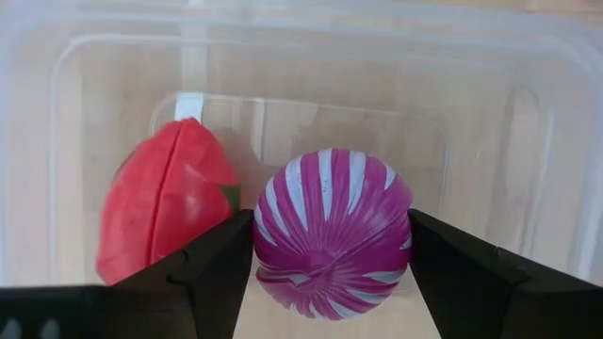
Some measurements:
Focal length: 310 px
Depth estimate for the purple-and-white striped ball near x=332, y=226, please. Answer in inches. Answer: 3.5
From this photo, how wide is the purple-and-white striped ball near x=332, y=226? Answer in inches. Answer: 1.9
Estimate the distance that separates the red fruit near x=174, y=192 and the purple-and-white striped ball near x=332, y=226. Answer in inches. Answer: 2.0
